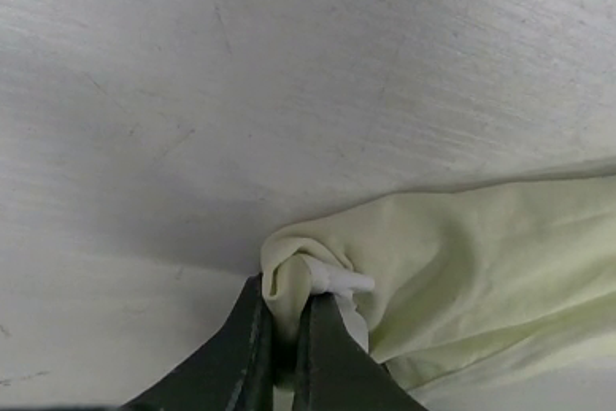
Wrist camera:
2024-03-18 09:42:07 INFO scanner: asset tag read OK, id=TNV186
Within 3 centimetres, is the end effector aimed at the spot at 559,259? True or false? false
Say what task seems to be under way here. Gripping a piece of cloth
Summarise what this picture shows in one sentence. Dark gripper fingers pinch a bunched piece of pale yellow-green fabric, with a bit of white material showing, against a scuffed grey surface.
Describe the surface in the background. A scuffed, plain grey surface
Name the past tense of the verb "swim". Swam
How far past the fingertips, in the pointing direction, is the spot at 559,259? No need to be exact. Spell it out. one centimetre
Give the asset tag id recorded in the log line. TNV186
